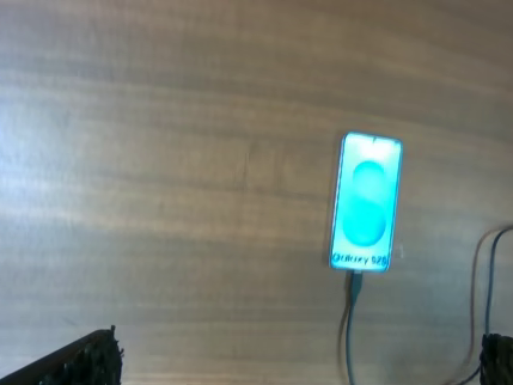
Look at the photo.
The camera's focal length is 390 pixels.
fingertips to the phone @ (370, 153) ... 34.7 centimeters
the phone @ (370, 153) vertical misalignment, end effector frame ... down: 5.2 centimeters
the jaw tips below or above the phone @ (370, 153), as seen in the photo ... below
